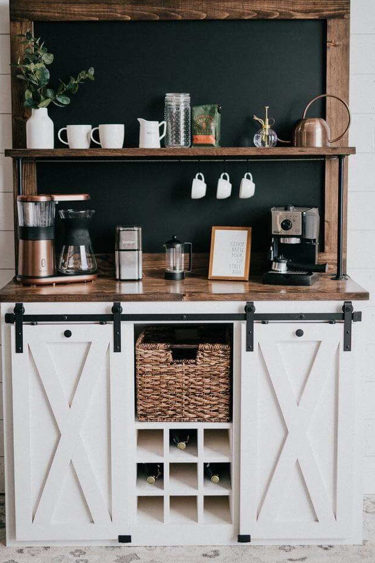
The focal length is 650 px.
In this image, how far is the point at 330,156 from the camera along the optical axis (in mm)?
2867

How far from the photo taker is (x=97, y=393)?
2.47 metres

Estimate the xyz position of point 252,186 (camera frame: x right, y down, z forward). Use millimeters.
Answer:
(281, -409, 2807)

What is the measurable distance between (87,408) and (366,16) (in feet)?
6.69

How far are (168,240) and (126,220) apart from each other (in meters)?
0.21

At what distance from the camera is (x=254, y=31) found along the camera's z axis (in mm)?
2828

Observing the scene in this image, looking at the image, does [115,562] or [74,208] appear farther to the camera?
[74,208]

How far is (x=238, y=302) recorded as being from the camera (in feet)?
8.02

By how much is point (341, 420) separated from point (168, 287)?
0.82 m

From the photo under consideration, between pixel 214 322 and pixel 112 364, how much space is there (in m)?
0.42

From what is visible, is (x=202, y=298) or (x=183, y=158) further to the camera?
(x=183, y=158)

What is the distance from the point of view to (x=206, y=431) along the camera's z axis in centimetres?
278

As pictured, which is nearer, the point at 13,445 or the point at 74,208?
the point at 13,445

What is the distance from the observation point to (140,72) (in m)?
2.85

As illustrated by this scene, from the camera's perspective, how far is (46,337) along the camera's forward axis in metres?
2.44

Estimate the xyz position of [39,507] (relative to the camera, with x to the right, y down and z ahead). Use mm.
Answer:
(-563, 859, 2504)

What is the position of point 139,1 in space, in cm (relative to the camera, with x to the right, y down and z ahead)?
(-21, -121, 277)

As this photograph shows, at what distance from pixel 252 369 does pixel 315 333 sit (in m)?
0.27

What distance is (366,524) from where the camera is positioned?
276cm

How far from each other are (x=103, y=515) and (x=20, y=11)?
83.0 inches

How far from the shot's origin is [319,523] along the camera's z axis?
2.53 m
